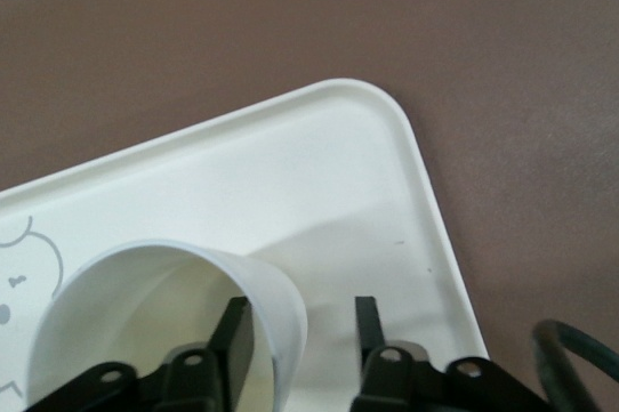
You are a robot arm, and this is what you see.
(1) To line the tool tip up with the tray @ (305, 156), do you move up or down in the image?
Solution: Up
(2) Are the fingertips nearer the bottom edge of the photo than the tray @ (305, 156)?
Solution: Yes
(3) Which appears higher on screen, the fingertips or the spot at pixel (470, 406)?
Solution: The fingertips
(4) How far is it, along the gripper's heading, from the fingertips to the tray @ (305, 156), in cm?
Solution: Approx. 5.1 centimeters
